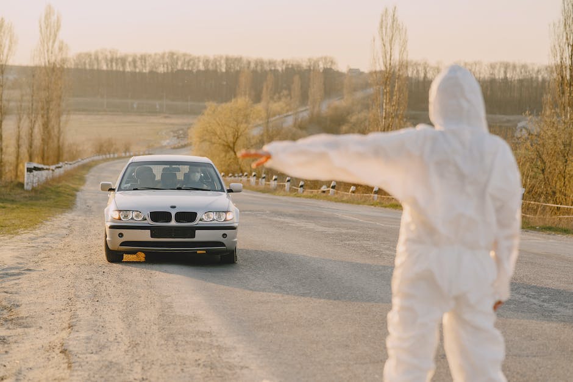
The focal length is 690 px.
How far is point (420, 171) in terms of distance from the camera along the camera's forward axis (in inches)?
142

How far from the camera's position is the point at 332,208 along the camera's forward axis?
24516mm

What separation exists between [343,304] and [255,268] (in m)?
2.74

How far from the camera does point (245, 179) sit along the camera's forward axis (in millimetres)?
53344

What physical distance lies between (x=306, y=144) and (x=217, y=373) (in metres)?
2.16

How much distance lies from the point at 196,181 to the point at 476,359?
8554 millimetres

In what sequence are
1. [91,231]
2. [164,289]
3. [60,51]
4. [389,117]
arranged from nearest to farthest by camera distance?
1. [164,289]
2. [91,231]
3. [389,117]
4. [60,51]

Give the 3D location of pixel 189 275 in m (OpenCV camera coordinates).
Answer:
(-1.32, 1.15, 9.43)

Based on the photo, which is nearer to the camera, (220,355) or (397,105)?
(220,355)

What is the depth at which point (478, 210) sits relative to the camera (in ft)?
11.6

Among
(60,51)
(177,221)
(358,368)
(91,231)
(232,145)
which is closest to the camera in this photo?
(358,368)

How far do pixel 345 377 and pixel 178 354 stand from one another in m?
1.40

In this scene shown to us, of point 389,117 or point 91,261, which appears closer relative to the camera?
point 91,261

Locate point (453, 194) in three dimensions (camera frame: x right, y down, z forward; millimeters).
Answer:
(854, 19, 3533)

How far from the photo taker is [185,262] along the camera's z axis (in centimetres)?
1066

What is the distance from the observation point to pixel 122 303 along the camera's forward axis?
24.6ft

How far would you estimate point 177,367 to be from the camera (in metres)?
5.15

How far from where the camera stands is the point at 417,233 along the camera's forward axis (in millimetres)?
3561

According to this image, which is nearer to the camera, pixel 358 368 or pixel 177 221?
pixel 358 368

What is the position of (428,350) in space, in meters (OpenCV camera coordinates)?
(0.72, 0.81, 3.51)

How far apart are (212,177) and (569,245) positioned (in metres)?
8.00

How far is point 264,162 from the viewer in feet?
12.5

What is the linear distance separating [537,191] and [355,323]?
1799 centimetres
